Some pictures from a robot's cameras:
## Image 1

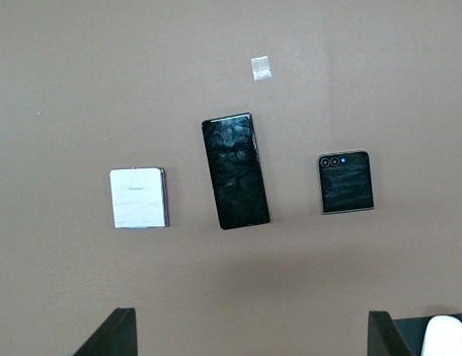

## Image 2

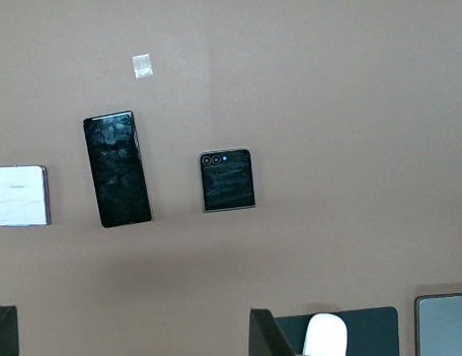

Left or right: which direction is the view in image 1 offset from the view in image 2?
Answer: left
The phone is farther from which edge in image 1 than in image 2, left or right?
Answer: left
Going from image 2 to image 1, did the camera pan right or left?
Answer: left
